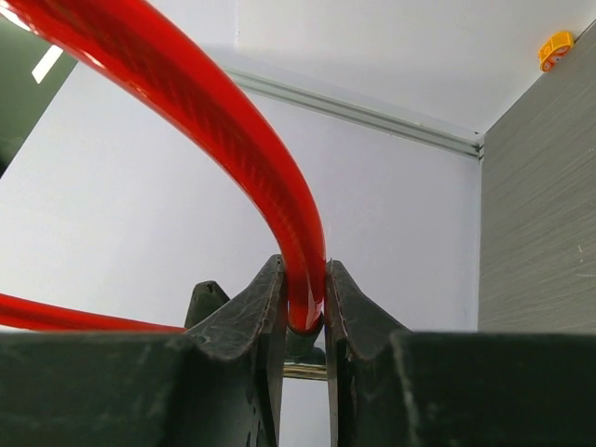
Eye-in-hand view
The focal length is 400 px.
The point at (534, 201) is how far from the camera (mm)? 649 millimeters.
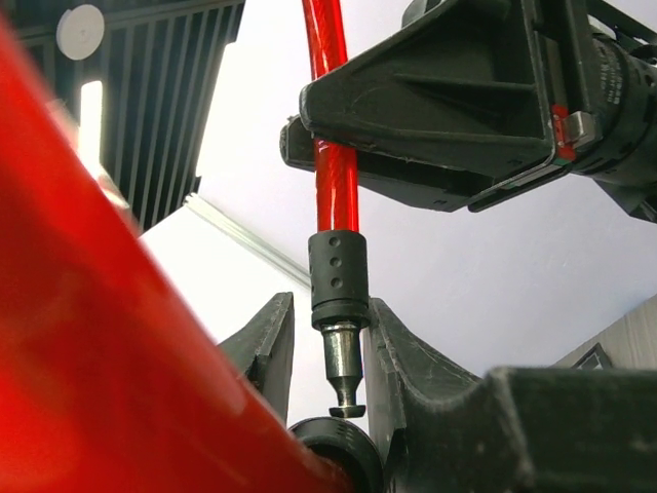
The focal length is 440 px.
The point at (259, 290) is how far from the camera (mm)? 1081 millimeters.
